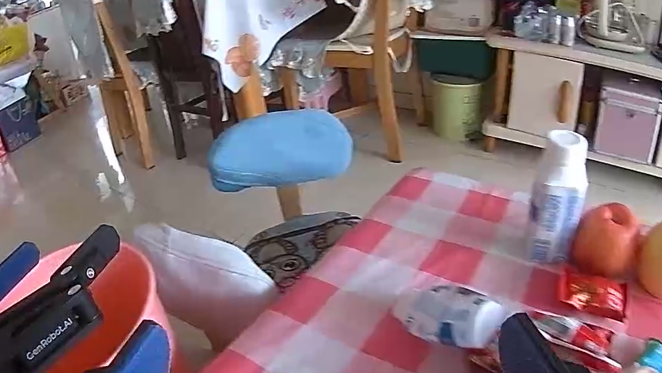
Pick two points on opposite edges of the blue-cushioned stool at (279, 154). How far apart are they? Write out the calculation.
True size: about 20.2 cm
Endpoints: (246, 188), (324, 111)
Size in the image = sqrt((324 - 246)^2 + (188 - 111)^2) = 110 px
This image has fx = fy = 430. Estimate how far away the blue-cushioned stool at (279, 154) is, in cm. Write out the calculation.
Distance = focal length * true size / size in the image = 430 * 20.2 / 110 = 79.0 cm
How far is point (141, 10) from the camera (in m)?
1.293
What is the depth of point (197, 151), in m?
1.817
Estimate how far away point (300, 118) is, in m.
0.774
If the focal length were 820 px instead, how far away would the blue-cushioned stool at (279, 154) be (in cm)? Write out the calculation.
Distance = focal length * true size / size in the image = 820 * 20.2 / 110 = 150.6 cm
